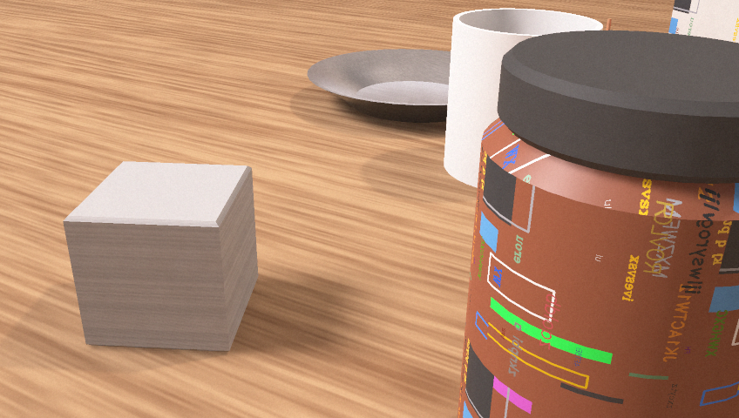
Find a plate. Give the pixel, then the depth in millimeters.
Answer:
(389, 83), 553 millimeters

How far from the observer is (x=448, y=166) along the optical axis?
1.308 ft

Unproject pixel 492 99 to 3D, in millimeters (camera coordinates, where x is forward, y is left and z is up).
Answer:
(358, -62, 55)

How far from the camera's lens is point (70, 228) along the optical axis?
229mm

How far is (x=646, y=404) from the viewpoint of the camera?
0.142 meters

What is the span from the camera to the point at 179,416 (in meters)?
0.218

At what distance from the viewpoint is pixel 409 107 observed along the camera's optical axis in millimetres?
449

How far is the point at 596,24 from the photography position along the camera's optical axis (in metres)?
0.368

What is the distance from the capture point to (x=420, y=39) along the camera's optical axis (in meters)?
0.719

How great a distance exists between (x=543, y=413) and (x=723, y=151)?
66 millimetres

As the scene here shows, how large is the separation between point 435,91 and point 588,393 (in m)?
0.408

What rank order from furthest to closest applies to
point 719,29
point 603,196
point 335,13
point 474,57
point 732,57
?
point 335,13 → point 719,29 → point 474,57 → point 732,57 → point 603,196

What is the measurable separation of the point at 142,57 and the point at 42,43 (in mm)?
119

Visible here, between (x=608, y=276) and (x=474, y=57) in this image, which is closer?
(x=608, y=276)

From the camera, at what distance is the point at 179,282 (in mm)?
235

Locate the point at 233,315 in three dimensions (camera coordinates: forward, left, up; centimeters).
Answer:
(25.1, 4.8, -3.8)

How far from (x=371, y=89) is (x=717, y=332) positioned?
422mm

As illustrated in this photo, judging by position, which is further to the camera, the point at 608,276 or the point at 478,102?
the point at 478,102
